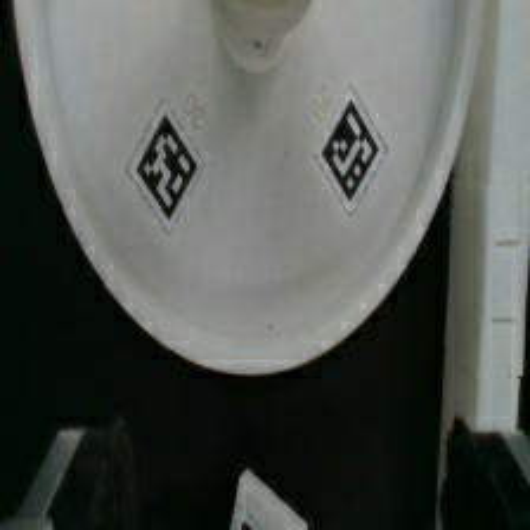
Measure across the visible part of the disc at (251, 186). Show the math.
Physical size ≈ 17.4 cm
Edge pixels: (55, 186), (443, 186)
Size in pixels = 443 - 55 = 388 px
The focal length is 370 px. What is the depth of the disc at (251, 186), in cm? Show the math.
Depth = focal length * physical size / size in pixels = 370 * 17.4 / 388 = 16.6 cm
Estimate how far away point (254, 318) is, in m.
0.183
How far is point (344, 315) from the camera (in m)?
0.179
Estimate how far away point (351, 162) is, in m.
0.183
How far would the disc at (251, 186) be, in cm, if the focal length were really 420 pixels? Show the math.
Depth = focal length * physical size / size in pixels = 420 * 17.4 / 388 = 18.8 cm
